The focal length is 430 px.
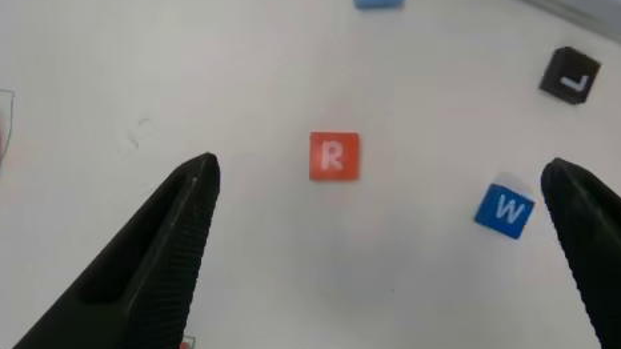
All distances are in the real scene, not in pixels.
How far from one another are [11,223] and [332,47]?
0.737 feet

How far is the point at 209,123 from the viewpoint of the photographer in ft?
0.911

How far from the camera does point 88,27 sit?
10.54 inches

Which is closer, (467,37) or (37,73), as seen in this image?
(37,73)

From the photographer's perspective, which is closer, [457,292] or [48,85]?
[48,85]

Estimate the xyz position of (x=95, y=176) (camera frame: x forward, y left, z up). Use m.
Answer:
(0.274, 0.131, -0.001)

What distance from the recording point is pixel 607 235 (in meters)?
0.086

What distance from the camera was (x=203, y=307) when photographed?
28.5cm

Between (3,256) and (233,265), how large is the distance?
0.449ft

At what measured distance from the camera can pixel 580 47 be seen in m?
0.295

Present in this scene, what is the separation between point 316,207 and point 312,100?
0.230 feet

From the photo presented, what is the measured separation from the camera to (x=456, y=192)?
0.969 ft

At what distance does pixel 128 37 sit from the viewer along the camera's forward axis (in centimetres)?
27.0

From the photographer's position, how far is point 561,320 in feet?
1.018

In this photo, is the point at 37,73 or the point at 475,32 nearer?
the point at 37,73

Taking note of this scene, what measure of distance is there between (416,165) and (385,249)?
0.202ft

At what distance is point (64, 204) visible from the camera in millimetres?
274

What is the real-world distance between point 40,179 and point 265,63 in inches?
6.04

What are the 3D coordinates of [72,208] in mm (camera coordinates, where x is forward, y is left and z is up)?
(274, 145, -21)

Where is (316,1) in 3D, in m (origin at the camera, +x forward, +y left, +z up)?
(0.278, -0.004, 0.110)

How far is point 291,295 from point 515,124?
0.196 metres
